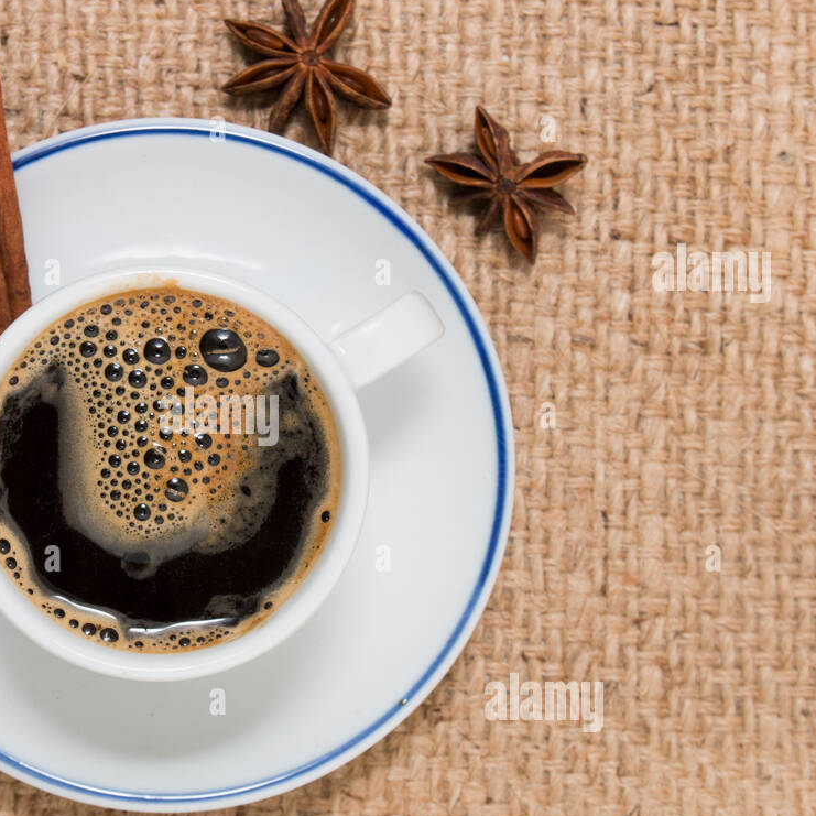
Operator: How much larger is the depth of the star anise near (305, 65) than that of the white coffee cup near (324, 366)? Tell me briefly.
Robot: Around 1.8 inches deeper.
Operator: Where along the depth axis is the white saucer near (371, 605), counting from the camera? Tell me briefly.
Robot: Around 13.4 inches.
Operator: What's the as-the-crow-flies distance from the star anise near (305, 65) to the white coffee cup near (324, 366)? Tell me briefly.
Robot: 3.2 inches or so.
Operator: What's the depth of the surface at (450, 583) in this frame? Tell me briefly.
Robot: Maybe 13.4 inches.
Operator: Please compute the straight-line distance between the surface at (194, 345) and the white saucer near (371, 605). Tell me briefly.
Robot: Somewhere around 2.6 inches.
